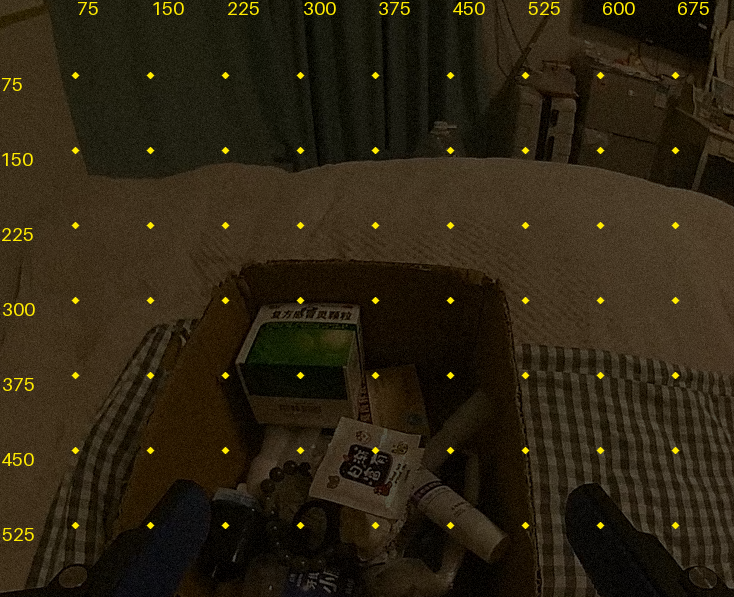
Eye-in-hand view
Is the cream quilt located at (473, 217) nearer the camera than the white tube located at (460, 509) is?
No
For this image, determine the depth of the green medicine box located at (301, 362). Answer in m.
0.316
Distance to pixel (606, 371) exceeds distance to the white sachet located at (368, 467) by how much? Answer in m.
0.155
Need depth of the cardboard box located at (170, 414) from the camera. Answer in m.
0.260
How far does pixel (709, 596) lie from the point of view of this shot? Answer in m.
0.046
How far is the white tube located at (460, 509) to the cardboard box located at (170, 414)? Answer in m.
0.196
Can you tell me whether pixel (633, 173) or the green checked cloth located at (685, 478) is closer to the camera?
green checked cloth located at (685, 478)
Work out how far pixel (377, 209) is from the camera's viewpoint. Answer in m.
0.578
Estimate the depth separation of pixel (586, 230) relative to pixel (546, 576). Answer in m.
0.248
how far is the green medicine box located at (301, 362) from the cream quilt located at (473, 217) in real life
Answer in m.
0.334
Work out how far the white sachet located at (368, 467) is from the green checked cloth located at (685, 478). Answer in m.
0.339
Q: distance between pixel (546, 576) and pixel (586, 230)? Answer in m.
0.433
